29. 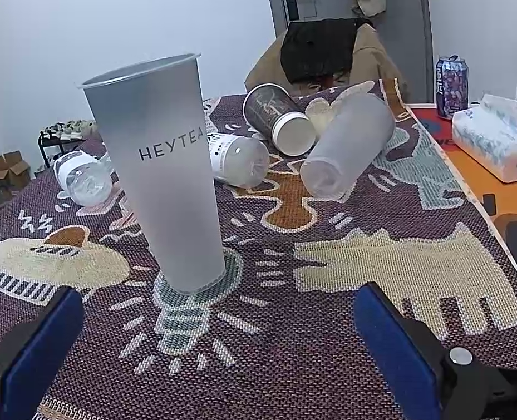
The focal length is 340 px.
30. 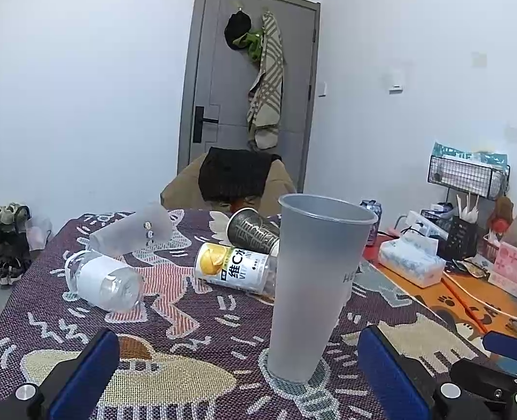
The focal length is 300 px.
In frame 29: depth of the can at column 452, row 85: 51.7 cm
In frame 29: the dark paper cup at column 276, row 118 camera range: 47.9 cm
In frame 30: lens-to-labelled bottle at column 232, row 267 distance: 43.7 cm
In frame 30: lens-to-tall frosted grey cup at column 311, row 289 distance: 24.5 cm
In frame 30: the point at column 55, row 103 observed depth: 150.0 cm
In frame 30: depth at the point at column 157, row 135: 180.3 cm
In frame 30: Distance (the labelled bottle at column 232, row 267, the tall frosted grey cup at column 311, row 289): 21.0 cm
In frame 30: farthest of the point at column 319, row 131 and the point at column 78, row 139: the point at column 319, row 131
